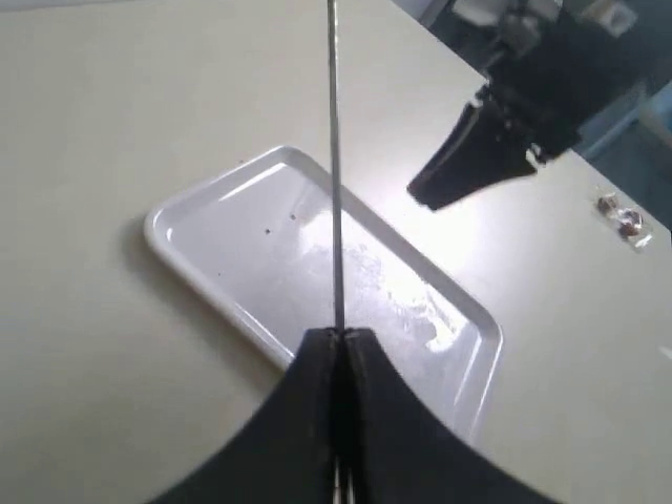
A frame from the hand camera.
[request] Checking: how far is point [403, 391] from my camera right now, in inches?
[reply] About 3.4 inches
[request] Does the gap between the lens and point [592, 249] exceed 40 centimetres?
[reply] Yes
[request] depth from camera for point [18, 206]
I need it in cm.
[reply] About 29.4 centimetres
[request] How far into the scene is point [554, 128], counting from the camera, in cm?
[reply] About 28.6 centimetres
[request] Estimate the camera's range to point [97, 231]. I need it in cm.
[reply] About 31.0 centimetres
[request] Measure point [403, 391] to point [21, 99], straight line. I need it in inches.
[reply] About 14.1 inches
